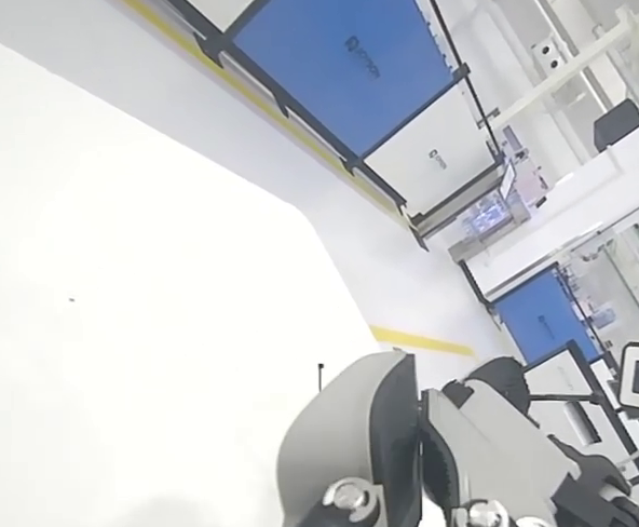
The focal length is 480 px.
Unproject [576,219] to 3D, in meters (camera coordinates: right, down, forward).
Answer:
(1.743, -0.280, 3.092)

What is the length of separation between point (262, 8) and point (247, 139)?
0.398 metres

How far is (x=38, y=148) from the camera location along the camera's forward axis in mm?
375

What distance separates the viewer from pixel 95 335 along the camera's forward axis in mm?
314

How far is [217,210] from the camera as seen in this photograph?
1.734 feet

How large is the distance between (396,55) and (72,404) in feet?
6.686

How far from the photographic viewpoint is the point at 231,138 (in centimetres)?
171.7

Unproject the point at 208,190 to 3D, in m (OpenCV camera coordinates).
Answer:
(-0.102, -0.063, 0.537)

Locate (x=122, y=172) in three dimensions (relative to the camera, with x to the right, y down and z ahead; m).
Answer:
(-0.146, -0.062, 0.436)

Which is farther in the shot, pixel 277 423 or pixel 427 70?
pixel 427 70

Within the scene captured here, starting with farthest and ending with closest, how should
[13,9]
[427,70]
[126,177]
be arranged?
[427,70]
[13,9]
[126,177]

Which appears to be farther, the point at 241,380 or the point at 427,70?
the point at 427,70

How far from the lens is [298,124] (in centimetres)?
233.8

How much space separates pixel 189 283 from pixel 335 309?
8.60 inches

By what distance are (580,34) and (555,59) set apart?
1.565 ft

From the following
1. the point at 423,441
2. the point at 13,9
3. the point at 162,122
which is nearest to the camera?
the point at 423,441

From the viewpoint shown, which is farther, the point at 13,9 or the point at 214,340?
the point at 13,9

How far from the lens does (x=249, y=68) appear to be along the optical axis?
1.959m

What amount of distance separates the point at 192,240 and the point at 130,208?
59mm

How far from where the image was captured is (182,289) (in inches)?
16.02

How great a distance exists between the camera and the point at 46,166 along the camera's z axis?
1.214 ft

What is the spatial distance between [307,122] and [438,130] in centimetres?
70.5

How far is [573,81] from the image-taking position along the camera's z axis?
3.958 m
